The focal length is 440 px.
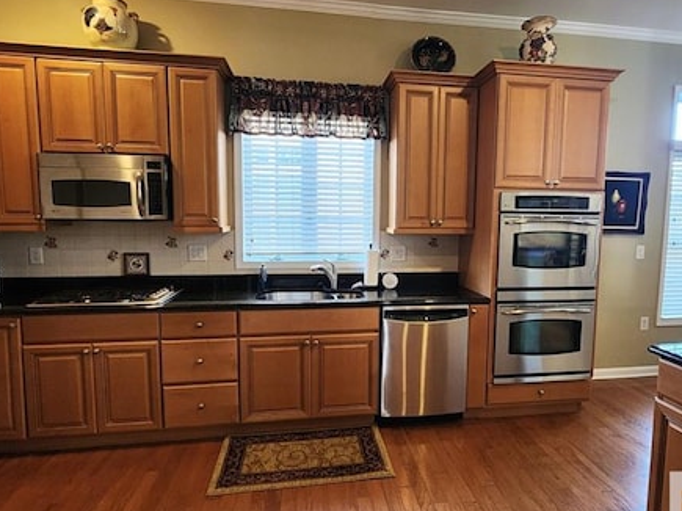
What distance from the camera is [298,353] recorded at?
2.83 metres

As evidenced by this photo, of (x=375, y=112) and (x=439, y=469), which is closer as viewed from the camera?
(x=439, y=469)

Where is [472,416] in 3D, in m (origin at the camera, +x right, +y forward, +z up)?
(0.94, 3.08, -1.14)

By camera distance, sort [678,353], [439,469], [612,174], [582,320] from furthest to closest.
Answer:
1. [612,174]
2. [582,320]
3. [439,469]
4. [678,353]

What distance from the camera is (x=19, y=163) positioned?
9.21 feet

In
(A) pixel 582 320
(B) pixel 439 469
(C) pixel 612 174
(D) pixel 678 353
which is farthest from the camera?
(C) pixel 612 174

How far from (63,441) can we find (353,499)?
180 cm

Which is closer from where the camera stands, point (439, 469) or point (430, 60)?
point (439, 469)

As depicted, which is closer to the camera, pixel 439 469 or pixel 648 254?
pixel 439 469

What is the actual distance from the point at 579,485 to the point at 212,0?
12.4 feet

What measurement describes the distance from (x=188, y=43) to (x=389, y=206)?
5.92 feet

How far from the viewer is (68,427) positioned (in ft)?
8.86

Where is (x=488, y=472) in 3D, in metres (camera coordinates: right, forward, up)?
(0.83, 2.43, -1.22)

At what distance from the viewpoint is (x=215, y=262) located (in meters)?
3.30

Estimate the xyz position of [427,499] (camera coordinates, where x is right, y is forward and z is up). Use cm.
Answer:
(44, 221, -123)

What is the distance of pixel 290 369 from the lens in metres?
2.84

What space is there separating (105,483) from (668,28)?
505cm

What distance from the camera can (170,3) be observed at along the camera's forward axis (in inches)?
123

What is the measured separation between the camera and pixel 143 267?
10.6 feet

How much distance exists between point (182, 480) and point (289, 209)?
6.17 feet

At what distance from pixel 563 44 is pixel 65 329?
4.05m

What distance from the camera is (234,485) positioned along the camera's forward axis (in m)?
2.37

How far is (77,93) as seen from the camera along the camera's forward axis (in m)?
2.78
